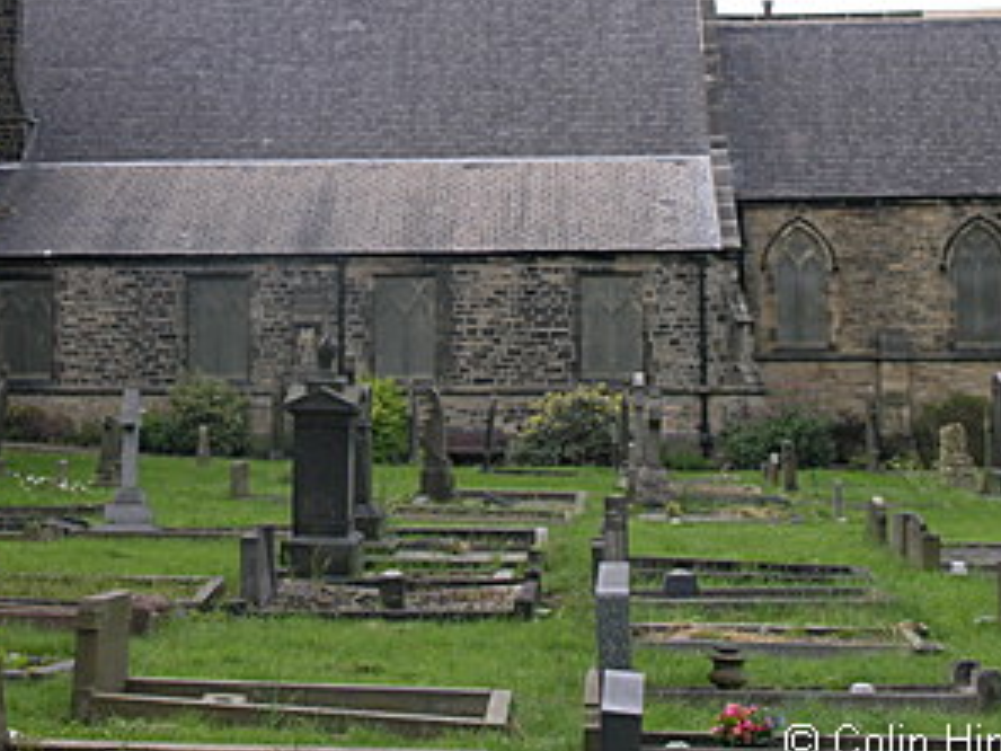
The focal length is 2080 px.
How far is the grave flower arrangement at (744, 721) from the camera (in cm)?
1010.2
